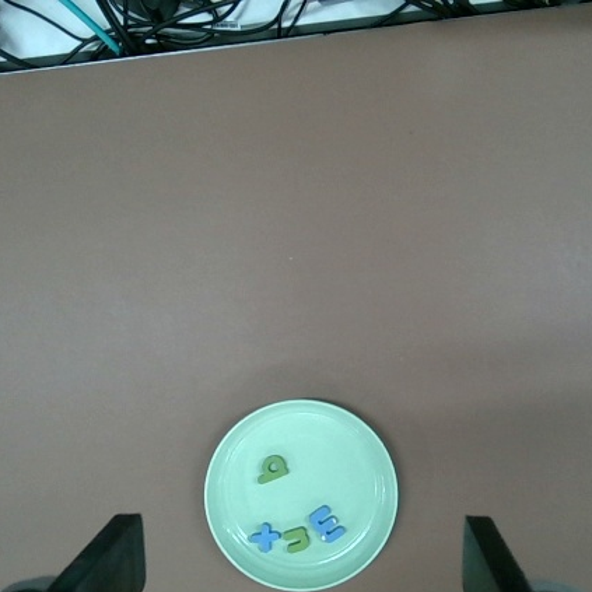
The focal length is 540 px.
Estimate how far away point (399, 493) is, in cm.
58.9
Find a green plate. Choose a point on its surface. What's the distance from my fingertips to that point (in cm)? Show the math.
Where the fingertips would meet: at (303, 546), depth ≈ 16.4 cm
Green plate: at (300, 479), depth ≈ 58.3 cm
Ahead = object depth − fingertip depth = 58.3 − 16.4 = 41.9 cm
Right of the fingertips ≈ -3.0 cm
Down from the fingertips ≈ 8.5 cm
Distance = √(ahead² + right² + down²) = √(41.9² + (-3.0)² + 8.5²) = 42.9 cm
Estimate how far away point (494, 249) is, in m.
0.59
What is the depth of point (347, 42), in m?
0.59
